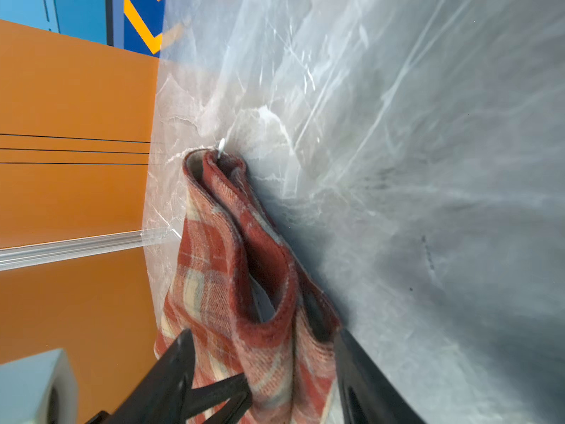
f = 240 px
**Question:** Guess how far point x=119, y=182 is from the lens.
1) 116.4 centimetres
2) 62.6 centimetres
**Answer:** 2

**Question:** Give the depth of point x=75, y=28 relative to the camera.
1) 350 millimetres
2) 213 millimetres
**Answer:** 1

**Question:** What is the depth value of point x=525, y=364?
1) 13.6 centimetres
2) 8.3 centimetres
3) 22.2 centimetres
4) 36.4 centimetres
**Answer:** 2

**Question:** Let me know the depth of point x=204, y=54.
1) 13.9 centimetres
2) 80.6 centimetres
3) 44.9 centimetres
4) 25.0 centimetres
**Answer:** 4

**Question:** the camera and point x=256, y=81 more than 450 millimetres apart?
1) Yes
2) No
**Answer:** 2

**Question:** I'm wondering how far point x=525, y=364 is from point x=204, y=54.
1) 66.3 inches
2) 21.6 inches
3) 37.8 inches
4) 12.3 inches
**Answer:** 4

